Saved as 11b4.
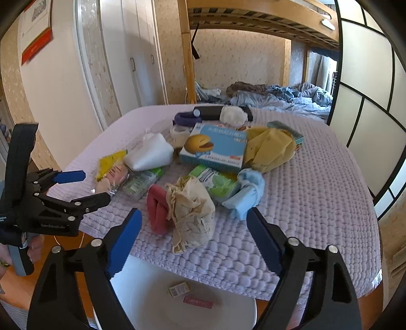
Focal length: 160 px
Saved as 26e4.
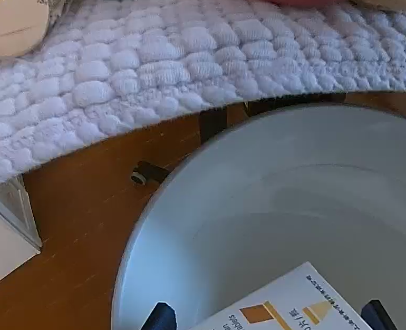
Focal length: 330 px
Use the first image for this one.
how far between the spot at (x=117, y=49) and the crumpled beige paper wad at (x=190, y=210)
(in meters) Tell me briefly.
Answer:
~1.224 m
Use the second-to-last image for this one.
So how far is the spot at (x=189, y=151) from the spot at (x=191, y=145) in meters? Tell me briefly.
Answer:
0.012 m
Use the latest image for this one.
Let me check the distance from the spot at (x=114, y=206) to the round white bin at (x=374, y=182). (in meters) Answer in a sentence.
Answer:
The distance is about 0.928 m.
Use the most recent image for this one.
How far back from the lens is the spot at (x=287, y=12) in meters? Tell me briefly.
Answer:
Somewhere near 0.156 m.
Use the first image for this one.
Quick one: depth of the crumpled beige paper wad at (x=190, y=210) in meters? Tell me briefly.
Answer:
Looks like 0.132 m.
